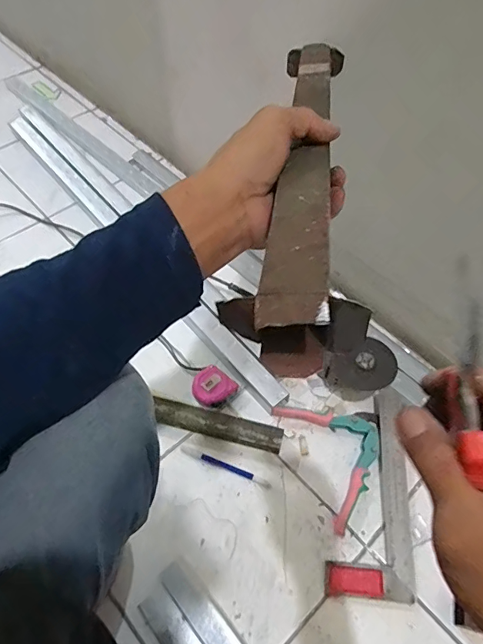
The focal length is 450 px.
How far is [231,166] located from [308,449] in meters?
0.555

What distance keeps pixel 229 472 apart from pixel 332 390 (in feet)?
0.739

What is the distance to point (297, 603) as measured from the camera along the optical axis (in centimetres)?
61.0

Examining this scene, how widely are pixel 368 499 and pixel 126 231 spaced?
58.7 cm

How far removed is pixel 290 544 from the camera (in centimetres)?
65.5

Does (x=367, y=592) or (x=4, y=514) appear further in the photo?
(x=367, y=592)

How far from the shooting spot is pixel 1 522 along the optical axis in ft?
0.961

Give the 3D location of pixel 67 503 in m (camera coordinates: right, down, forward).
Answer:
(-0.117, 0.123, 0.304)

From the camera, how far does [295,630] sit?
0.593 m

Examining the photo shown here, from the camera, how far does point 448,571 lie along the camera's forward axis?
0.209 metres

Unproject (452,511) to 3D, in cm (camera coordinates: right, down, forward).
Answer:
(9.7, 8.7, 20.6)

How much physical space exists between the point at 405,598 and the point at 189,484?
337mm

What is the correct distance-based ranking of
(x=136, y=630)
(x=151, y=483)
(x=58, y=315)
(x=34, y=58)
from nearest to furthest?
1. (x=58, y=315)
2. (x=151, y=483)
3. (x=136, y=630)
4. (x=34, y=58)

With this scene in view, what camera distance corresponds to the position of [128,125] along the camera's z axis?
4.121ft

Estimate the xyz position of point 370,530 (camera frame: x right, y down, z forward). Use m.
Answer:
(0.190, 0.308, 0.664)

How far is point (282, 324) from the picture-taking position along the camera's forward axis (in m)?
0.194

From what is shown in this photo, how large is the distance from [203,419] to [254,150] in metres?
0.515

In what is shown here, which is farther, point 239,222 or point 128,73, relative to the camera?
point 128,73

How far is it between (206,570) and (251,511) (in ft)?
0.331

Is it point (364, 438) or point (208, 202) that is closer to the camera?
point (208, 202)

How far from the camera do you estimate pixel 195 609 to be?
0.571m

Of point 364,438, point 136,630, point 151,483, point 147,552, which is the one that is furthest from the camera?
point 364,438

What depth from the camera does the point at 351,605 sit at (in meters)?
0.612
